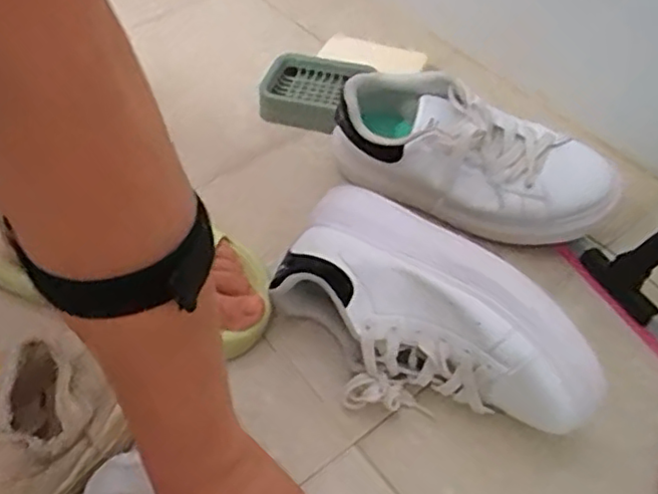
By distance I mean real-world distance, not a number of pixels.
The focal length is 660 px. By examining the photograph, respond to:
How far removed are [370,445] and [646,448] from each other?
20.3 centimetres

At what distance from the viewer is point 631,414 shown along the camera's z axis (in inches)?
20.02

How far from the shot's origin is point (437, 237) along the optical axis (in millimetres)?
494

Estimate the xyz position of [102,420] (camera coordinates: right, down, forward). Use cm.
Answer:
(-15.1, 11.5, 44.0)

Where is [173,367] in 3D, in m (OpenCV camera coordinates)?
(-0.068, 0.052, 0.285)

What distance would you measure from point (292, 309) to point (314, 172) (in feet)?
0.572

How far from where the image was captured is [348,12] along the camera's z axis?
3.032 ft

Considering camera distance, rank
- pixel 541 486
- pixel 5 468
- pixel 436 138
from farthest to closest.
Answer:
pixel 436 138, pixel 541 486, pixel 5 468

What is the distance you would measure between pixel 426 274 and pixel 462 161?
136 millimetres

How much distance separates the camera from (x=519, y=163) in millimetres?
561

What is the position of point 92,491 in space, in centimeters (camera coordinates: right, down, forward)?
(-15.3, 15.8, 42.8)

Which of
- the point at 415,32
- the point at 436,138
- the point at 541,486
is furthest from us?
the point at 415,32

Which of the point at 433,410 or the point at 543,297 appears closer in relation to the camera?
the point at 543,297

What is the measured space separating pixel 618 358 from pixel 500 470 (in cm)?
14.3

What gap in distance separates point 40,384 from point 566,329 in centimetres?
35.0

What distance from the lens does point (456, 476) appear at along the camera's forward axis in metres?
0.474

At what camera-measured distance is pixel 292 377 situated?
0.516 meters

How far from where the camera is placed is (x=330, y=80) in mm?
727

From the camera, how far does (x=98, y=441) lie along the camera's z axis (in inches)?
17.25

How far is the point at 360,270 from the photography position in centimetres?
48.6

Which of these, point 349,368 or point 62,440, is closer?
point 62,440

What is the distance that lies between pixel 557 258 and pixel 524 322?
15.9cm

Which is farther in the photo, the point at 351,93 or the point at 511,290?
the point at 351,93
